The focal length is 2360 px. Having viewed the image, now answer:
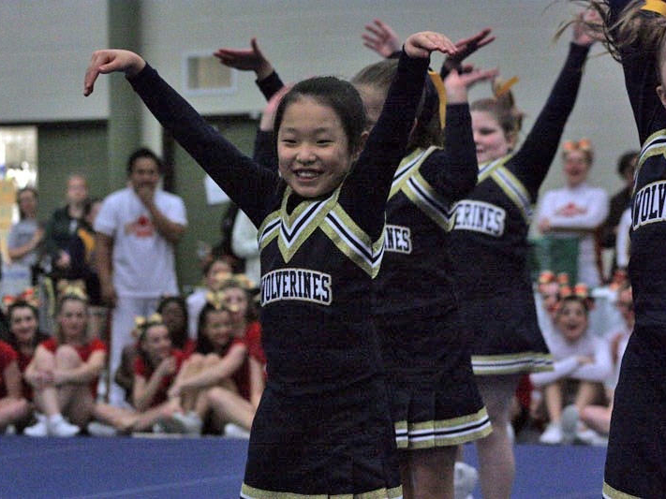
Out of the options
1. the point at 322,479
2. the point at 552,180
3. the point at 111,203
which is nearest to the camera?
the point at 322,479

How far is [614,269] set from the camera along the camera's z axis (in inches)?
628

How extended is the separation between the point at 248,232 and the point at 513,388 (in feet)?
30.4

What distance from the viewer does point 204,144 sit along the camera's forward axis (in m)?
5.39

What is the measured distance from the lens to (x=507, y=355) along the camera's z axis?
785 centimetres

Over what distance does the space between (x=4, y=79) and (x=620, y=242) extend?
35.7 feet

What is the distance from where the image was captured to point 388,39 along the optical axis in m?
7.80

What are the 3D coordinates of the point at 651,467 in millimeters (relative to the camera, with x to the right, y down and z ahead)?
(659, 452, 4888)

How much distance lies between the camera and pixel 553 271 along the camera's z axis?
1540 centimetres

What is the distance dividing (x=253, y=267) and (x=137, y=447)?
4.32 metres

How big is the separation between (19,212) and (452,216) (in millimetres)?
15031

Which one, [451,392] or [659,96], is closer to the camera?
[659,96]

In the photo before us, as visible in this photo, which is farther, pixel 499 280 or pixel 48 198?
pixel 48 198

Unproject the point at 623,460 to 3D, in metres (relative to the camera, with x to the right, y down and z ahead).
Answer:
(0.61, 0.44, 4.97)

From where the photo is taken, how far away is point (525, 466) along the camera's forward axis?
37.4ft

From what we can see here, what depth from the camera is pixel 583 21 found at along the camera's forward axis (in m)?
6.44

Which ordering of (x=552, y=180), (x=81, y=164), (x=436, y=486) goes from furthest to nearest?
(x=81, y=164)
(x=552, y=180)
(x=436, y=486)

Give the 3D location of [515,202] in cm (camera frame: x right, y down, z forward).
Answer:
(62, -16, 796)

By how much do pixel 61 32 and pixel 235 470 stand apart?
1368 cm

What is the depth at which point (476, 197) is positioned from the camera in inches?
314

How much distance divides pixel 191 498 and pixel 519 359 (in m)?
2.21

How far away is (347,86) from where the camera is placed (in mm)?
5264

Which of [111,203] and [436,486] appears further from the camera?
[111,203]
